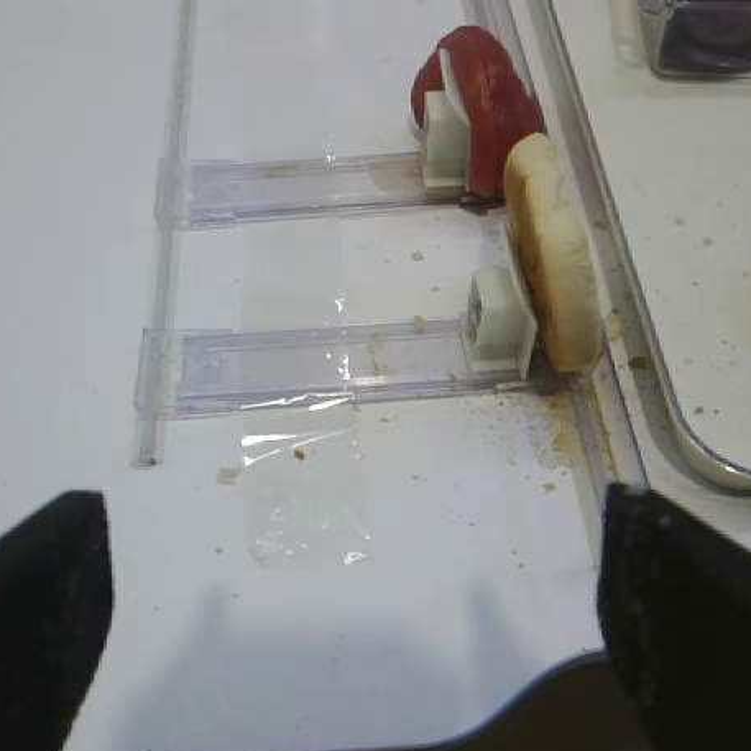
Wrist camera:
forward distance from fingertips along the approach axis to the red slice seen at (503,114) - 242 mm
jaw alignment to the red slice seen at (503,114) - 65 mm to the right, 42 mm up
